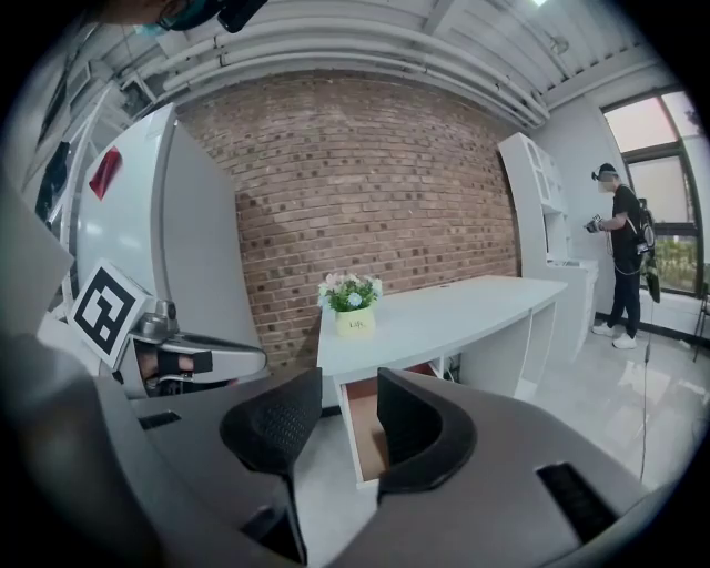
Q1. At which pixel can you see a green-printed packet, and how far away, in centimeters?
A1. Not visible.

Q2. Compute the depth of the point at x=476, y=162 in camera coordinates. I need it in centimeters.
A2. 101

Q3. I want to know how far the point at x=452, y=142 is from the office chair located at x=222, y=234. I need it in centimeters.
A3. No office chair in view.

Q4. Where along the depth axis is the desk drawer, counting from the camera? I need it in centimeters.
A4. 41

